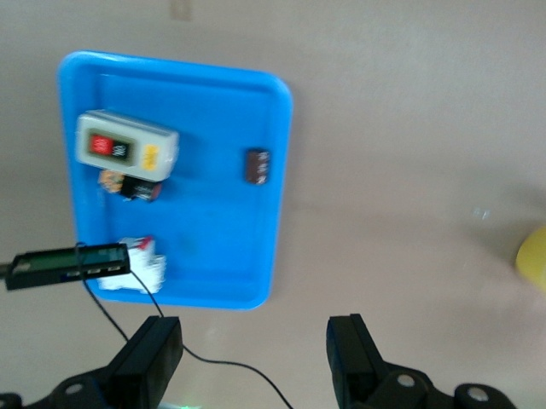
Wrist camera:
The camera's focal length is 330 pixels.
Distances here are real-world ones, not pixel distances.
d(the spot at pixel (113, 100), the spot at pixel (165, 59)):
3 inches
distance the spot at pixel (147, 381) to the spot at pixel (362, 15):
16 inches
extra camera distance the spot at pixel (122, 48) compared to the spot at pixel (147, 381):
10 inches
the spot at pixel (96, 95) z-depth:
16 inches
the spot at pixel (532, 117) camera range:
17 inches
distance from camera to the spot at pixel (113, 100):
16 inches
